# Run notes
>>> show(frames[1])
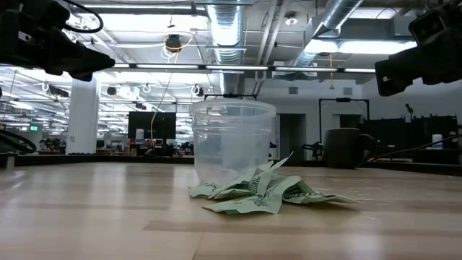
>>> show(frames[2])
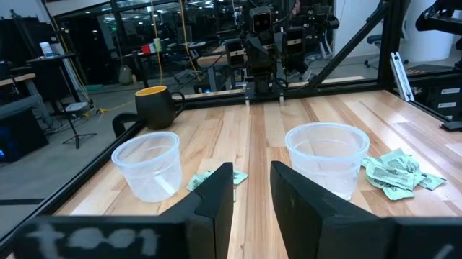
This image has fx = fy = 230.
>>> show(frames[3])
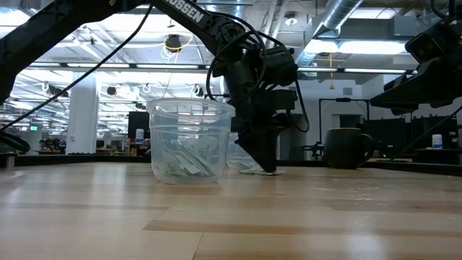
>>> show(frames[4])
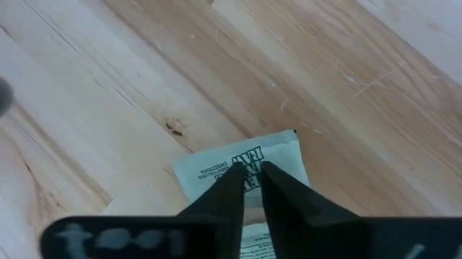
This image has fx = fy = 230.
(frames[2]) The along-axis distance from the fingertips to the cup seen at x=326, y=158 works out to 146 millimetres.
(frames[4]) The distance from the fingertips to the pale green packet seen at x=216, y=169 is 18 millimetres.
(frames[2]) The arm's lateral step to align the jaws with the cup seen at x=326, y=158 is 97 millimetres right.
